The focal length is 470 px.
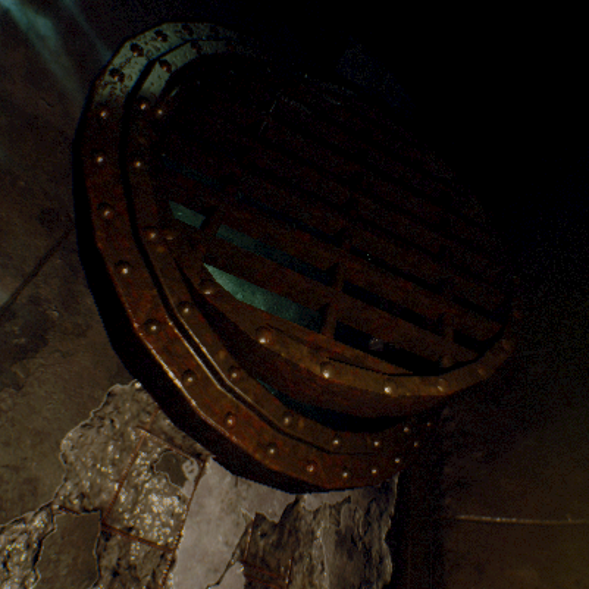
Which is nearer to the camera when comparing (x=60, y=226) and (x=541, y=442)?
(x=60, y=226)

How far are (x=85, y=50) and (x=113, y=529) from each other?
2.01 meters

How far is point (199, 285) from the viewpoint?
2.07 m

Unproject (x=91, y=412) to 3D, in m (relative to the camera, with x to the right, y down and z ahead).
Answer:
(-0.76, 0.44, 1.91)

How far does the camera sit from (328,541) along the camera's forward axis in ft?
8.42

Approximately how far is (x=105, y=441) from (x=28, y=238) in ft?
2.68

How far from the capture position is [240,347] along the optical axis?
211cm

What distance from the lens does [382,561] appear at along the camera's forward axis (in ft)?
9.21

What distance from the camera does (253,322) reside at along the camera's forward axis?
207cm

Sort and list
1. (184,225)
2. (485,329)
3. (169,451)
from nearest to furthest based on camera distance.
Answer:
(169,451) < (184,225) < (485,329)

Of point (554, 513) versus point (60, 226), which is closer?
point (60, 226)

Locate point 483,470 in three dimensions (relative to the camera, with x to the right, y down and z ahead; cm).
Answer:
(132, 121, 317)

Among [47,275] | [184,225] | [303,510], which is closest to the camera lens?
[47,275]

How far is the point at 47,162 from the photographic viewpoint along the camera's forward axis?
198cm

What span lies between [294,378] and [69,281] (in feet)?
3.27

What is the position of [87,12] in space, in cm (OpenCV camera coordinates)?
(-93, -129, 221)

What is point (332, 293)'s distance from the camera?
2.41 metres

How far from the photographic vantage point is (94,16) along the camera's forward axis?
7.40ft

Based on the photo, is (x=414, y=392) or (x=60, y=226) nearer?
(x=60, y=226)

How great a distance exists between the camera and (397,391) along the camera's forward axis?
215cm

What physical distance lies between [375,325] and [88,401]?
1360mm

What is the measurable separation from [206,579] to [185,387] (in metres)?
0.80

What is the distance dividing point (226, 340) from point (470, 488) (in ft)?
6.89
